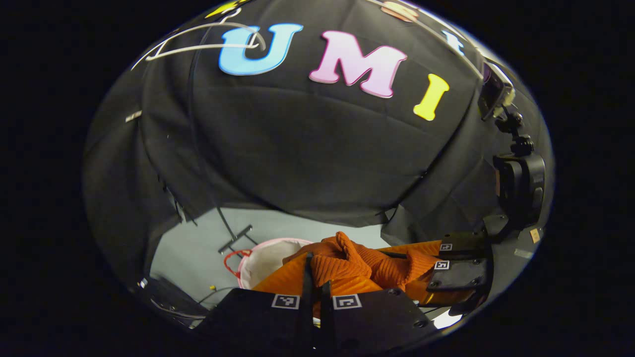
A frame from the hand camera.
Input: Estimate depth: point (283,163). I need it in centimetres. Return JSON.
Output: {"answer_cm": 79.4}
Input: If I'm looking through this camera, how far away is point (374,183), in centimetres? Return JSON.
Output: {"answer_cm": 91.6}
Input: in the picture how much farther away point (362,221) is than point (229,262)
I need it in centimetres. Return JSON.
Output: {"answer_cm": 49.4}
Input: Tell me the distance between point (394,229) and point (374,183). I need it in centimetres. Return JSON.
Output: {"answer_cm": 52.5}
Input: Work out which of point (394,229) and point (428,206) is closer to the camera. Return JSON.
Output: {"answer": "point (428,206)"}
